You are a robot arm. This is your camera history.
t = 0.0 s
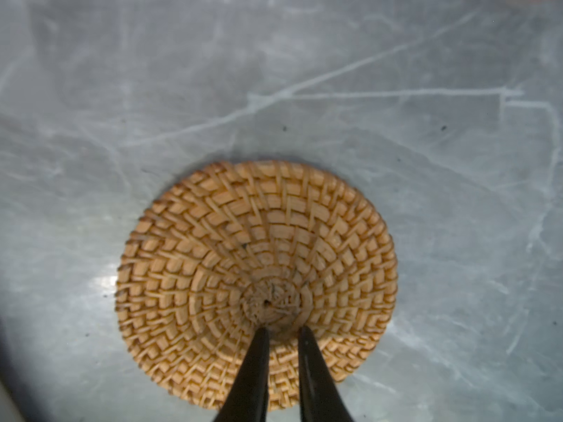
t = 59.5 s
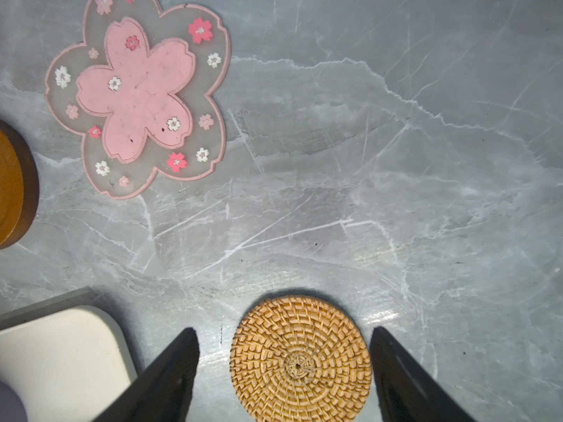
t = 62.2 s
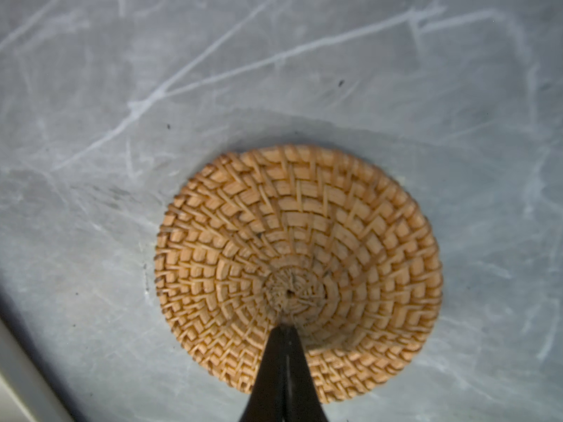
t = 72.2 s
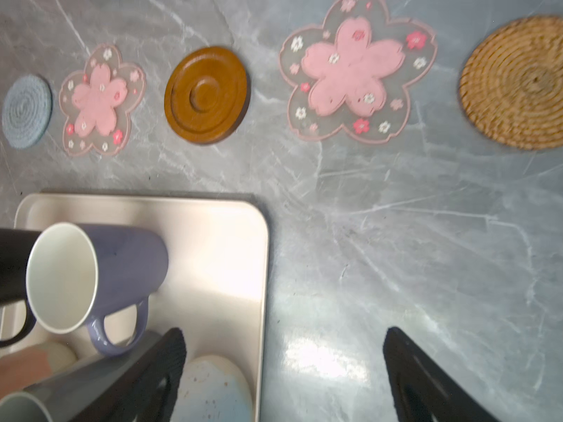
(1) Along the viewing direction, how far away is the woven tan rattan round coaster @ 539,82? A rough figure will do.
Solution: 19 cm.
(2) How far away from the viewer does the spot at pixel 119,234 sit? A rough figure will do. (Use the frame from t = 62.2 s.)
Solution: 10 cm.
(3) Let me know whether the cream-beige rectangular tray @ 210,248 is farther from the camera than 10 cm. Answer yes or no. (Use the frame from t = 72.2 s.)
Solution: Yes.
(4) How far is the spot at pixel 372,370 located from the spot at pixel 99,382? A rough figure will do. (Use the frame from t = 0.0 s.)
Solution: 12 cm.
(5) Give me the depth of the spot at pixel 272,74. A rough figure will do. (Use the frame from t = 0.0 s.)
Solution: 7 cm.
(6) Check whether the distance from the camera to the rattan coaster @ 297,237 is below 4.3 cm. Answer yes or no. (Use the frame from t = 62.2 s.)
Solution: No.
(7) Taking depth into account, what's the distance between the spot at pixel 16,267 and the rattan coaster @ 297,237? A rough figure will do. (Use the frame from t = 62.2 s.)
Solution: 13 cm.
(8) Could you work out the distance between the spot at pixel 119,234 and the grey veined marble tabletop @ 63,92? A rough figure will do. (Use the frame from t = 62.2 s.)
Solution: 5 cm.
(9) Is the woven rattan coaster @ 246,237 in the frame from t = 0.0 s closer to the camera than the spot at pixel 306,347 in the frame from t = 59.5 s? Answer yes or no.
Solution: Yes.
